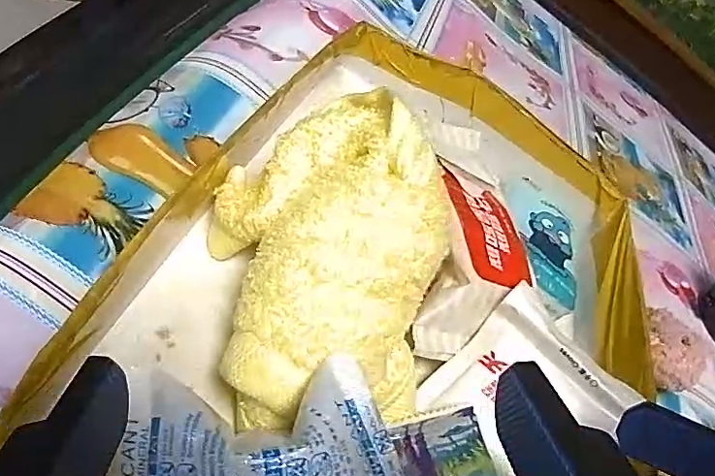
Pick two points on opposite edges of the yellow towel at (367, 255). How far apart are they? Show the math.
Physical size ≈ 6.9 cm
Edge pixels: (247, 266), (451, 249)
Apparent size = √((451 − 247)² + (266 − 249)²) = 205 px
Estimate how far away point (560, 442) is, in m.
0.086
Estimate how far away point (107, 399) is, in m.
0.103
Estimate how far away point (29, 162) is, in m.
0.206
